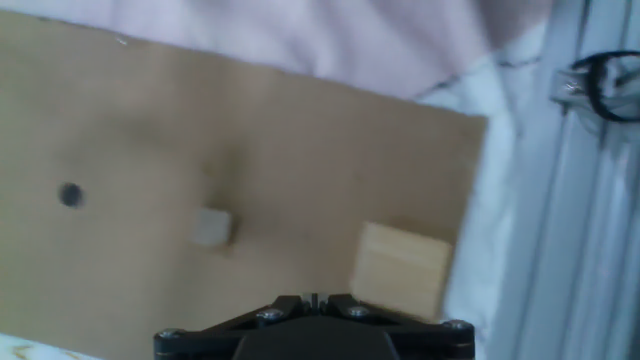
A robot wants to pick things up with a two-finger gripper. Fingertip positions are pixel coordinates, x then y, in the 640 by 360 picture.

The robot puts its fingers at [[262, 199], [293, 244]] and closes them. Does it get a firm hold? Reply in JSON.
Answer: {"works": false, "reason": "misses"}

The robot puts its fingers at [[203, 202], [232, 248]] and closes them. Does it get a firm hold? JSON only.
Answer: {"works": true}

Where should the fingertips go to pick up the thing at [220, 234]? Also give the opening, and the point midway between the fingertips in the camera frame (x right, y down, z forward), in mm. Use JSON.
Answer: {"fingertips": [[187, 222], [245, 232]], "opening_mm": 52, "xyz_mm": [-94, 46, 400]}

